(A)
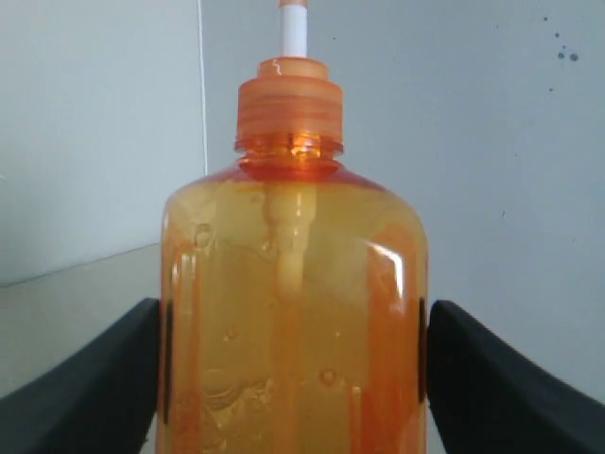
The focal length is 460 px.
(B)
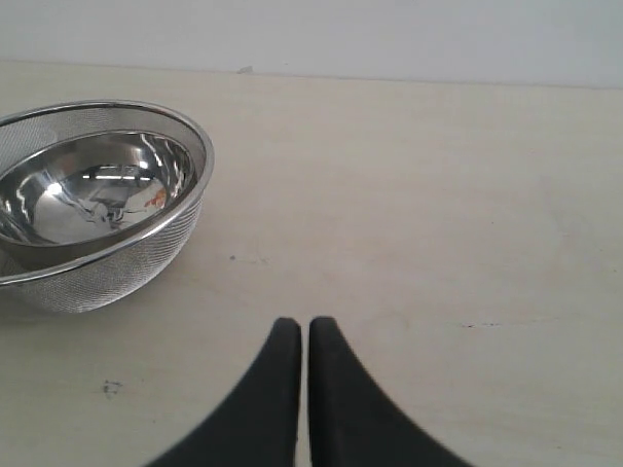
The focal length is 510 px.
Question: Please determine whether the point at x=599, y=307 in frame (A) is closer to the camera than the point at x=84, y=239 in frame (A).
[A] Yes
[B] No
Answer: A

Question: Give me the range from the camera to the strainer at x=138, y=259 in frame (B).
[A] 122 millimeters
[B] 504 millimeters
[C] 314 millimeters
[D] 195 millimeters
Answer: C

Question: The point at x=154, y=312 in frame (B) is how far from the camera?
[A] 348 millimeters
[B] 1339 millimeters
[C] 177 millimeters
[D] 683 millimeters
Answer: A

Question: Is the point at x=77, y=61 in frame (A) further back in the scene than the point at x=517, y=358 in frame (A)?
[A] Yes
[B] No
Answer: A

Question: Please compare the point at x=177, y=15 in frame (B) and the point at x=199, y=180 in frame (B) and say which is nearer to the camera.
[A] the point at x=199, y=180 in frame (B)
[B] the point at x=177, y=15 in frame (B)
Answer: A

